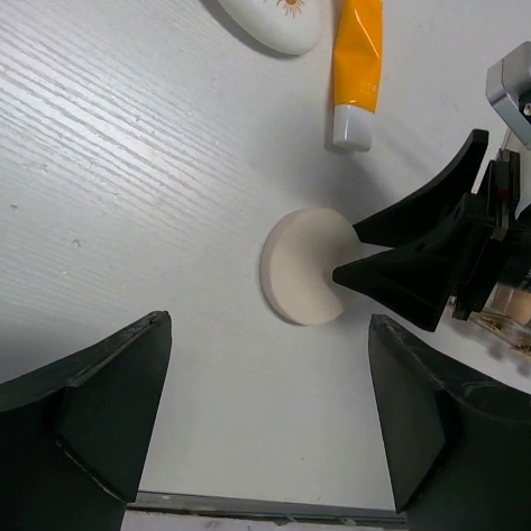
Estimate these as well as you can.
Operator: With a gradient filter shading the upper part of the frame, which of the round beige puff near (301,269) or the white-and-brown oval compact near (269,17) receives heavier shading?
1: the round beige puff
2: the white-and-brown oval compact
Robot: 2
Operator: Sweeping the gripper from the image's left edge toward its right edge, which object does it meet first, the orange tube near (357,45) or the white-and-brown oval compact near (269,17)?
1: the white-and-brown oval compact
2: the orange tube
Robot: 1
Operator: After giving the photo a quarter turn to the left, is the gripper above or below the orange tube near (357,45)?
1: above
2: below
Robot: 2
